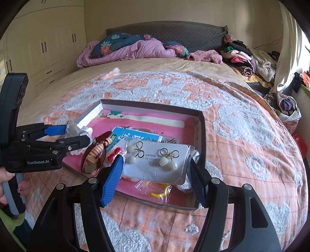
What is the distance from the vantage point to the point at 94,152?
16.6cm

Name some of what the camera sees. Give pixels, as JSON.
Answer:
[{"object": "yellow ring", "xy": [157, 190]}]

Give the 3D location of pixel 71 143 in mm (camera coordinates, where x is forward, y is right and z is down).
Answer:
(127, -107, 21)

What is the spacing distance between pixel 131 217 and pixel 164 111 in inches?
9.85

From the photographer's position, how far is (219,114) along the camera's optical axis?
32.0 centimetres

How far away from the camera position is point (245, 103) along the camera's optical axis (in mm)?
384

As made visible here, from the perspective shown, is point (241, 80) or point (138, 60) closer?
point (241, 80)

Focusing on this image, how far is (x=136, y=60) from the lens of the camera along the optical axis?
1.181 meters

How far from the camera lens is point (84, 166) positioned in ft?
0.630

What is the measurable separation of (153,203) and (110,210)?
0.079 m

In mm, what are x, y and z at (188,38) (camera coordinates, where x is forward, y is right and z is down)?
(1406, 544, -1365)

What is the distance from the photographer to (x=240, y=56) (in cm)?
95.6

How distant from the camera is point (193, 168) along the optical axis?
94 millimetres

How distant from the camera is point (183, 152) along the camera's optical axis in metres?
0.110

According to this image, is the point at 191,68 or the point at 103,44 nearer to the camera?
the point at 191,68

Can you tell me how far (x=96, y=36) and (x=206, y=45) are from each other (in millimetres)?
2254

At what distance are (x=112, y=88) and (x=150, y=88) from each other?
173 millimetres
